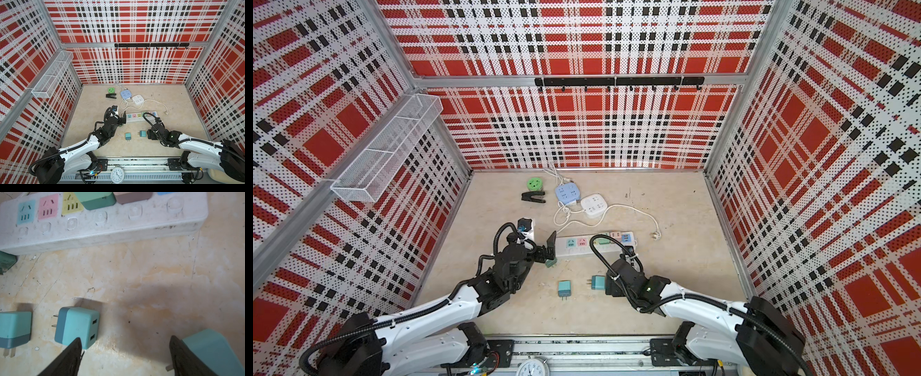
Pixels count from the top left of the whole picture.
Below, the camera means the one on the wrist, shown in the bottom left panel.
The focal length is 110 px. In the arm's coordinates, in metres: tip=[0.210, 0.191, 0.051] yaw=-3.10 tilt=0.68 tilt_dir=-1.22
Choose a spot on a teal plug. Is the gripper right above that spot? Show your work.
Teal plug: pixel (78, 327)
Going straight down, the gripper lands at: (131, 331)
Offset right in the image ≈ -0.060 m
Offset up in the image ≈ 0.007 m
Image right, in the arm's axes = (cos(yaw), sin(yaw)) = (cos(-3.10), sin(-3.10)) = (-0.999, -0.042)
Image up, in the arm's axes = (-sin(yaw), cos(yaw)) = (0.042, -0.999)
Move = offset right × image right + offset up × image up = -0.060 × (-0.999, -0.042) + 0.007 × (0.042, -0.999) = (0.060, -0.004) m
Target = tip + move = (0.210, 0.191) + (0.060, -0.004) = (0.270, 0.187) m
Length of the move = √(0.060² + (-0.004)²) = 0.060 m
Lined up (within 0.02 m)? 0.060 ≥ 0.02, so no
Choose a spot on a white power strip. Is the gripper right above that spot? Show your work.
White power strip: pixel (102, 229)
Going straight down, the gripper lands at: (131, 331)
Offset right in the image ≈ -0.027 m
Offset up in the image ≈ 0.116 m
Image right, in the arm's axes = (cos(yaw), sin(yaw)) = (cos(-3.10), sin(-3.10)) = (-0.999, -0.042)
Image up, in the arm's axes = (-sin(yaw), cos(yaw)) = (0.042, -0.999)
Move = offset right × image right + offset up × image up = -0.027 × (-0.999, -0.042) + 0.116 × (0.042, -0.999) = (0.032, -0.115) m
Target = tip + move = (0.210, 0.191) + (0.032, -0.115) = (0.242, 0.076) m
Length of the move = √(0.032² + (-0.115)²) = 0.119 m
Lined up (within 0.02 m)? 0.119 ≥ 0.02, so no
